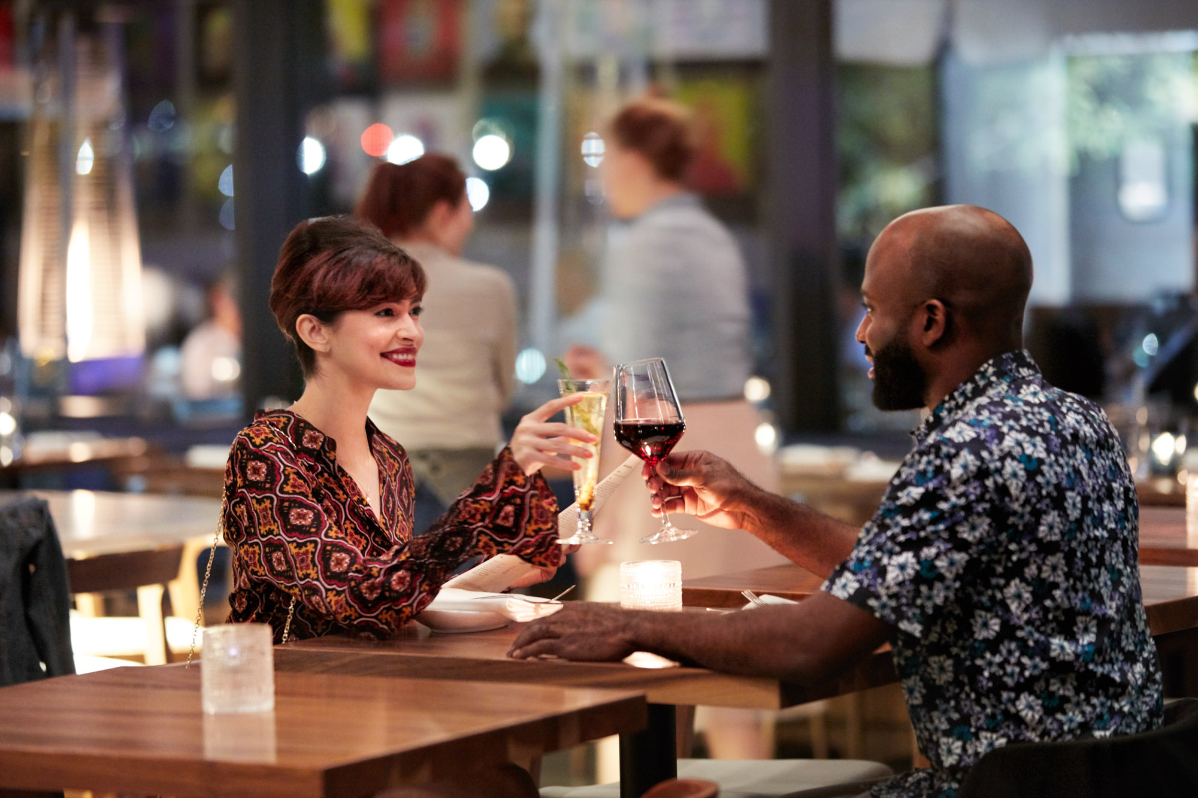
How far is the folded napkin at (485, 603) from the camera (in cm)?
383.6
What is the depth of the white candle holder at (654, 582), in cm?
375.8
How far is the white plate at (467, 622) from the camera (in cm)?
373.0
